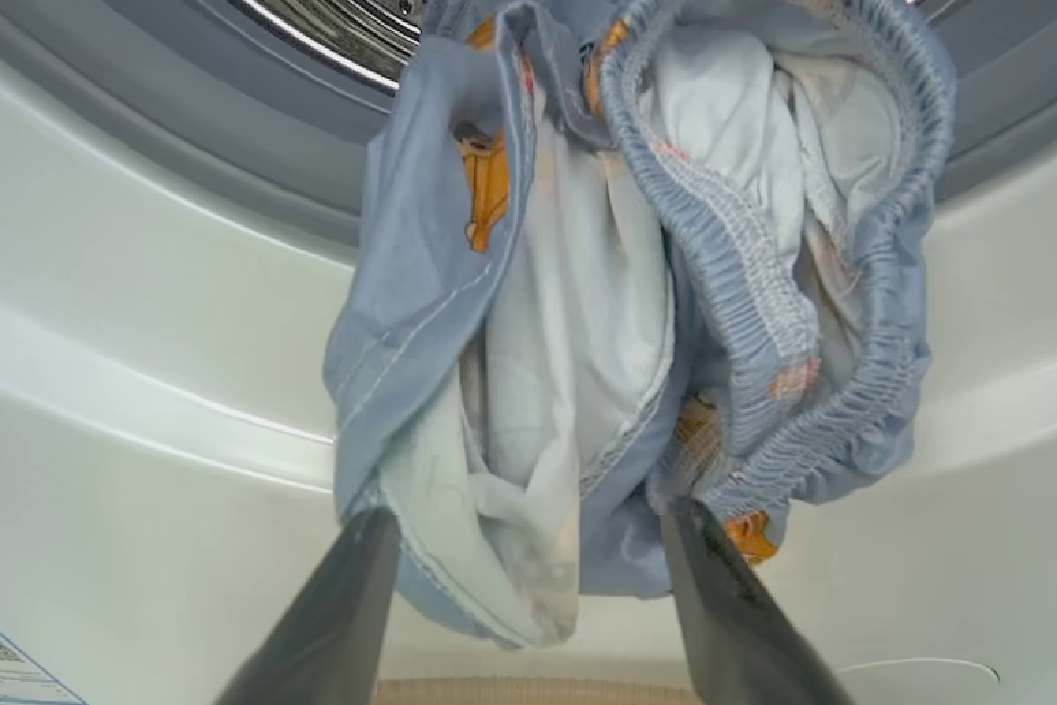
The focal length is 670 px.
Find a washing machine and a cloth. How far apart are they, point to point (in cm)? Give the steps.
Washing machine: at (26, 120), depth ≈ 14.4 cm
Cloth: at (627, 339), depth ≈ 14.8 cm
Offset across the image ≈ 14.2 cm
Depth offset = 14.8 − 14.4 = 0.4 cm
Distance = √(offset across the image² + depth offset²) = √(14.2² + 0.4²) = 14.2 cm
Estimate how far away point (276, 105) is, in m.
0.199
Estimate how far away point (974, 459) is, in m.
0.191
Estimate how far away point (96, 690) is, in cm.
30.8
